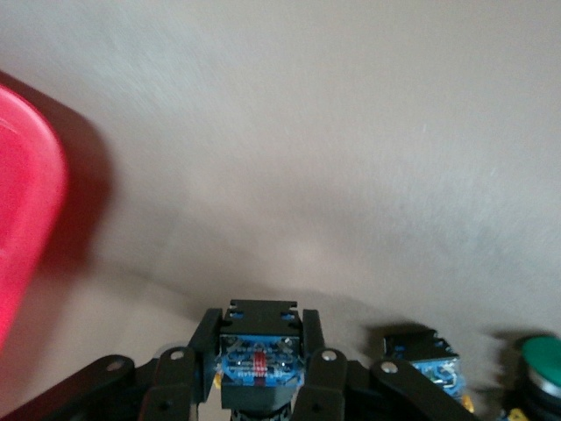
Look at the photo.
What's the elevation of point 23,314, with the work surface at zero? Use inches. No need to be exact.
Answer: roughly 0 inches
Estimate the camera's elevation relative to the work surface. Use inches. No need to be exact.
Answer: roughly 7 inches
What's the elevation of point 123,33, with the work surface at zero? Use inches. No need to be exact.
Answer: roughly 0 inches
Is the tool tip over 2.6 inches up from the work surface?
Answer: no
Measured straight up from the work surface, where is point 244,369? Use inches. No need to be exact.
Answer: roughly 3 inches
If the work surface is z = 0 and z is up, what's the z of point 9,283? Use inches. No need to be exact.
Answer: roughly 1 inch
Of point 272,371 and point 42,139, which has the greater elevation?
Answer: point 272,371
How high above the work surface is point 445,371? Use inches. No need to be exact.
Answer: roughly 1 inch
